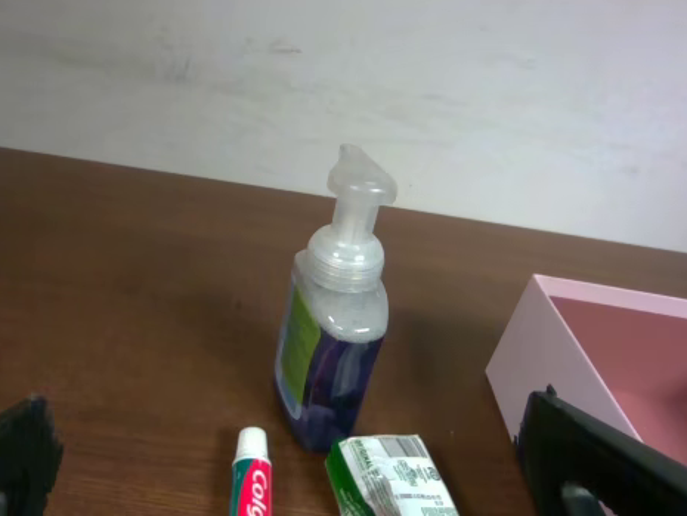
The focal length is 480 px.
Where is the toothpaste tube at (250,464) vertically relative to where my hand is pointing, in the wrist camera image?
down: 0.138 metres
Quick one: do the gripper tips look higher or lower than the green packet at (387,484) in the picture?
higher
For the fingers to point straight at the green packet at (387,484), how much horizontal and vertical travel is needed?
right: 0.048 metres, down: 0.136 metres
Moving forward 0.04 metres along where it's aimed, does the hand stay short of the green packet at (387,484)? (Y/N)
Y
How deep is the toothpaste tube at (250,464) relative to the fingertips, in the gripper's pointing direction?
0.105 metres
